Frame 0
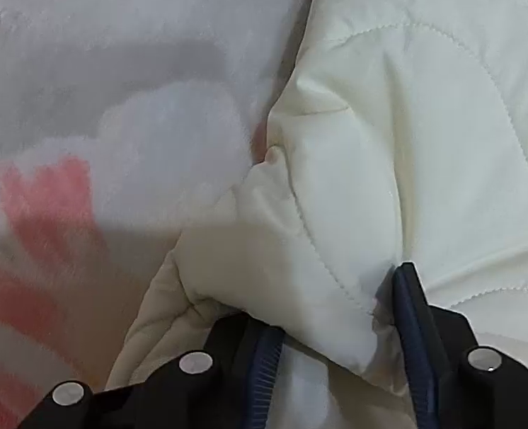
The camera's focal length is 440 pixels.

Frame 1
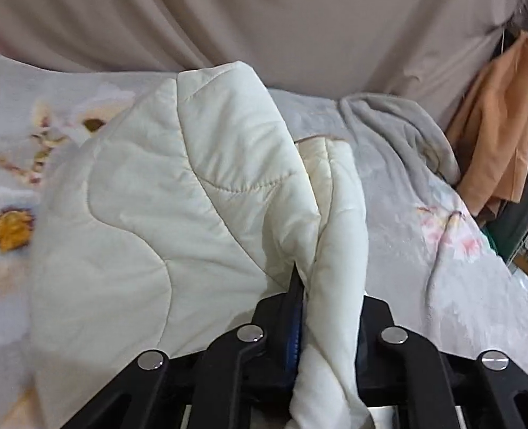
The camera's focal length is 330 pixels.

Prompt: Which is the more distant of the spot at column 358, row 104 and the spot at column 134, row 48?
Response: the spot at column 358, row 104

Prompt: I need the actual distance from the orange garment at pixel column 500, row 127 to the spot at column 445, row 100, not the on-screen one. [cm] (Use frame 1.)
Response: 16.2 centimeters

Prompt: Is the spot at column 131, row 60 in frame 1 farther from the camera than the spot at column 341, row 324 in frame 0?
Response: yes

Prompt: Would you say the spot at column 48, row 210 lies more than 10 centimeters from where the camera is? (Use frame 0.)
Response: yes

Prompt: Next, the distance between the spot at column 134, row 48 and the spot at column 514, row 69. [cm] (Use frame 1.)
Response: 89.3 centimeters

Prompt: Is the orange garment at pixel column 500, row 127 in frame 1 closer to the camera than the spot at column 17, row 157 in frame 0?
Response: no

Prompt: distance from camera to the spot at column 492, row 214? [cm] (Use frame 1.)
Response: 79.5 centimeters

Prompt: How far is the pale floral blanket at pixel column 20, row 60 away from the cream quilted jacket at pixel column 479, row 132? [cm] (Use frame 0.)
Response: 17.5 centimeters

